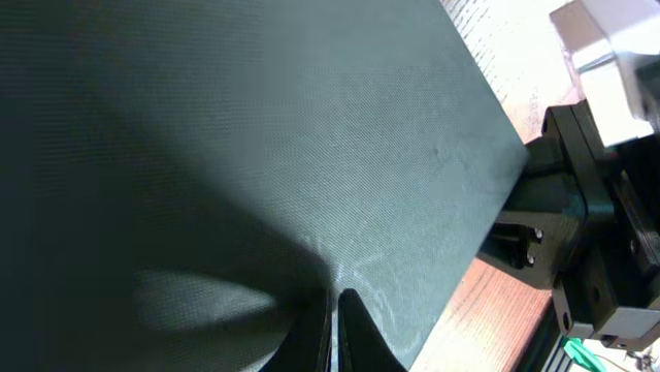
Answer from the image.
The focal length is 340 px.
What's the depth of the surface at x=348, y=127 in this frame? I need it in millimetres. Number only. 99
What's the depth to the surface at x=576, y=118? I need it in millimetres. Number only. 152
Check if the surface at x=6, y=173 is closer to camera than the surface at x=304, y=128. Yes.
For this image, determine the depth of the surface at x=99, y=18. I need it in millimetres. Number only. 66
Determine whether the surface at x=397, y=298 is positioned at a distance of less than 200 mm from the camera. Yes.
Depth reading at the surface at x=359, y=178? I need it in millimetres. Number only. 103
